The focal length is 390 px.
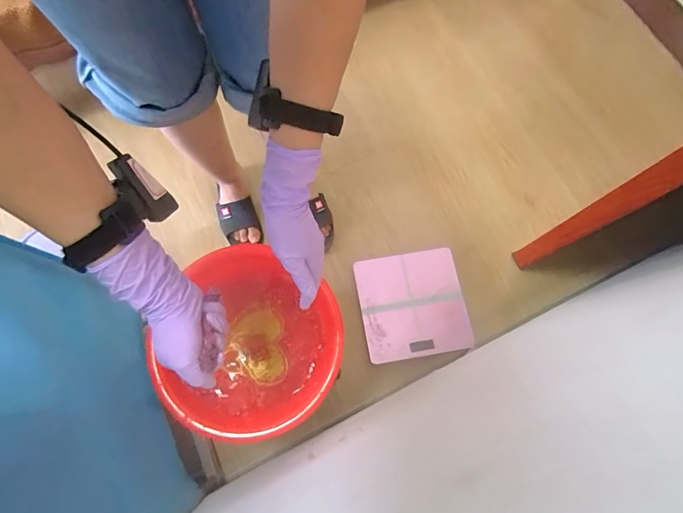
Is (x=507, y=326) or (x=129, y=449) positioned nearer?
(x=129, y=449)

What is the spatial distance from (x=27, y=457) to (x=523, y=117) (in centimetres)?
134.0

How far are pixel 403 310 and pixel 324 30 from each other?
74.6 cm

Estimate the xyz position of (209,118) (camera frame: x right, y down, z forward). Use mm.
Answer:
(-267, -279, 786)

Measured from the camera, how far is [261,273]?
694 mm

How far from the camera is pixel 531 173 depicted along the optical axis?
3.756 feet

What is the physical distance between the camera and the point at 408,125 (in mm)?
1182

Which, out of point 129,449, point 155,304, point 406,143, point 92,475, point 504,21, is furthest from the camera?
point 504,21

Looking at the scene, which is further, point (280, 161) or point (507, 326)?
point (507, 326)

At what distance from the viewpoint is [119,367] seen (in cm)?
66.1

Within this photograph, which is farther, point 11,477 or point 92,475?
point 92,475

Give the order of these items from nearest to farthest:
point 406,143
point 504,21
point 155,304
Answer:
point 155,304 < point 406,143 < point 504,21

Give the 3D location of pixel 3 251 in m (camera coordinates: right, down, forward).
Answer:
(-0.414, -0.006, 0.478)

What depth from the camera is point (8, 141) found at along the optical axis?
27.3 centimetres

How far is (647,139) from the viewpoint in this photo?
3.883 feet

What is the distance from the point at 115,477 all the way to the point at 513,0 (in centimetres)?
167.5

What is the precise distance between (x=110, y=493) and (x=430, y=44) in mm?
1379

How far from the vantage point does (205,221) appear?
1.06 metres

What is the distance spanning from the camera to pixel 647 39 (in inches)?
47.76

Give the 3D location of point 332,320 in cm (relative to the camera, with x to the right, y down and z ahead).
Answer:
(-1.5, 10.5, 64.2)

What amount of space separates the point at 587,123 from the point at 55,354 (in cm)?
142.6

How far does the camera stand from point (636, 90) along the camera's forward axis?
3.901 feet

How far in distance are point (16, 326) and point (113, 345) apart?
213mm
